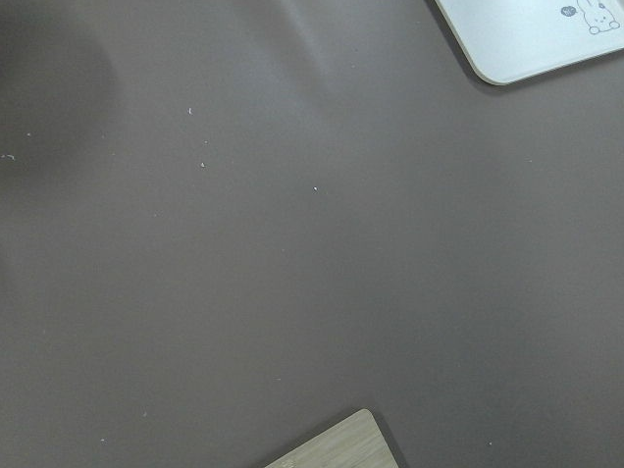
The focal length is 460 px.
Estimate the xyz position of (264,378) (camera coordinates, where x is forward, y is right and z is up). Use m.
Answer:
(0.404, -0.042, -0.128)

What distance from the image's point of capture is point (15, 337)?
37.2 cm

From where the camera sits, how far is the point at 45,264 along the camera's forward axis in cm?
39.3

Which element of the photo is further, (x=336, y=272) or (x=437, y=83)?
(x=437, y=83)

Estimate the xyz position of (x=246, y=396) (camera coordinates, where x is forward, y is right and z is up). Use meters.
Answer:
(0.397, -0.057, -0.142)

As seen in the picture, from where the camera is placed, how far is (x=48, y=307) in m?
0.384

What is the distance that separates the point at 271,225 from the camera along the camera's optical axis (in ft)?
1.466

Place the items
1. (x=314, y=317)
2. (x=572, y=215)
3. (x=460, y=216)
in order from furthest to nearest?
(x=572, y=215)
(x=460, y=216)
(x=314, y=317)

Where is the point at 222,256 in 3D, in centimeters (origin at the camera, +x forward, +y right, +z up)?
(42.8, -8.4, -2.1)

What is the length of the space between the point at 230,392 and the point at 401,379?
160mm

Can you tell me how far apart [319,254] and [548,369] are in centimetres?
26.4

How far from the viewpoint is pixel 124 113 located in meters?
0.448

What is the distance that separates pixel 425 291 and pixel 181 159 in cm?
27.6

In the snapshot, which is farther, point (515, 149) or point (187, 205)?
point (515, 149)

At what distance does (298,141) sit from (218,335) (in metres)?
0.213

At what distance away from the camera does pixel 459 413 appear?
1.417 ft

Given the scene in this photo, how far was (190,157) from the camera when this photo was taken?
0.449 metres

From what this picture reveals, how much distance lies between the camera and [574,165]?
55.3 centimetres

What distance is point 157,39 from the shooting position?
480 mm

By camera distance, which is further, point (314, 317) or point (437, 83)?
point (437, 83)

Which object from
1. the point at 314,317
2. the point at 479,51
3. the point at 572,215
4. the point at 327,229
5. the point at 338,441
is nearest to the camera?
the point at 338,441

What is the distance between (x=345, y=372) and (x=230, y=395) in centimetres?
10.6

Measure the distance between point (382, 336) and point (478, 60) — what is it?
365mm
